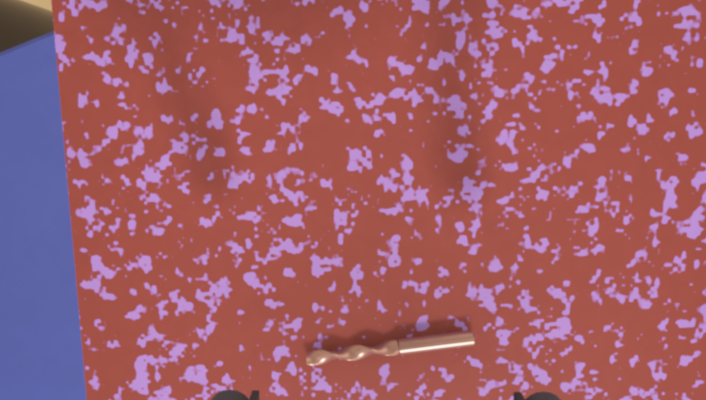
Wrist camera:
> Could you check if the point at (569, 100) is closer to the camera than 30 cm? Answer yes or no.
yes
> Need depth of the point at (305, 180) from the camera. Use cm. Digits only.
21.3
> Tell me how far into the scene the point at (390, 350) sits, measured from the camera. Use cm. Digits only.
21.8
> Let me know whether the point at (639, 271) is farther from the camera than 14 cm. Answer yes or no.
yes
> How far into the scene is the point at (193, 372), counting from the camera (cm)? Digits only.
22.5
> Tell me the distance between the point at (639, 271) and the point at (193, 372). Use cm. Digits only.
18.2
